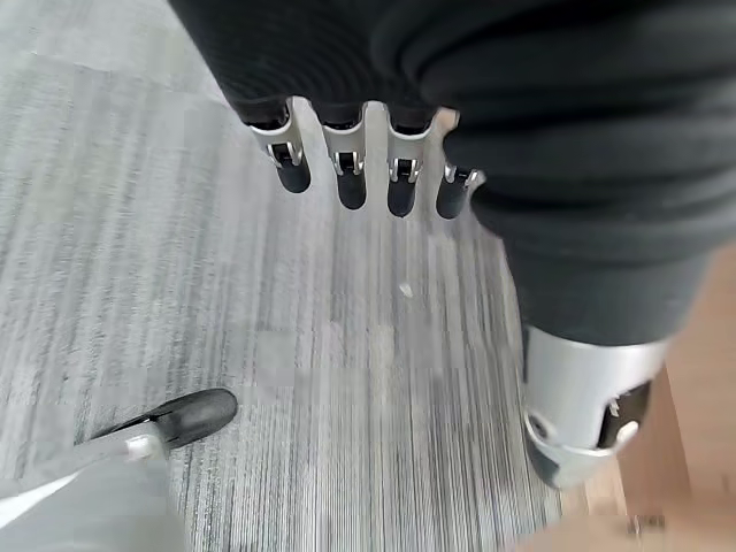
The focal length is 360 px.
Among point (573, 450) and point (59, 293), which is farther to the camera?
point (59, 293)

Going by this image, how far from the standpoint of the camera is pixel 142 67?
0.64 metres

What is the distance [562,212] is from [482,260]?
82.6 centimetres

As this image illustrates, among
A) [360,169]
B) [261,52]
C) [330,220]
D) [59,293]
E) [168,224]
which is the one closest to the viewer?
[261,52]

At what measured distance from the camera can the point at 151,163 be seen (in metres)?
0.60

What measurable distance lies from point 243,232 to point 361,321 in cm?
26.3

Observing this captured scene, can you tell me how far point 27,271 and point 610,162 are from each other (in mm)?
682

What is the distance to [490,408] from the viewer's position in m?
0.74

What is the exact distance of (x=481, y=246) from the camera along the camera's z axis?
0.85 meters

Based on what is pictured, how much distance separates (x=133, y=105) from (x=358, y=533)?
80.4cm

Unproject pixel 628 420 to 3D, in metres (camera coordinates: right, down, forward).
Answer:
(0.045, 0.022, 0.064)

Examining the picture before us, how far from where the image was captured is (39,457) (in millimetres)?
446

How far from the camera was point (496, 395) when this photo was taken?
2.485 ft

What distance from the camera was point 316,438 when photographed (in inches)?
23.11

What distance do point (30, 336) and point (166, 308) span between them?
16.1 centimetres

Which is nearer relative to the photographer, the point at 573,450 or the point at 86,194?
the point at 573,450

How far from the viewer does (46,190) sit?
532 millimetres

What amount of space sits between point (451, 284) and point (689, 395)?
0.55m

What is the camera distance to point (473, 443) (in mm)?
704

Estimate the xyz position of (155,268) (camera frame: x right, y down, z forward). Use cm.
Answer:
(-34.2, -4.3, 55.9)

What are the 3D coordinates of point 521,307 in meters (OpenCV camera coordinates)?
(0.027, 0.002, 0.068)

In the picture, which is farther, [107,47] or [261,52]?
[107,47]

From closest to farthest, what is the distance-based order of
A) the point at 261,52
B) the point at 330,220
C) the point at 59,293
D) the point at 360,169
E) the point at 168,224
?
the point at 261,52, the point at 360,169, the point at 59,293, the point at 168,224, the point at 330,220
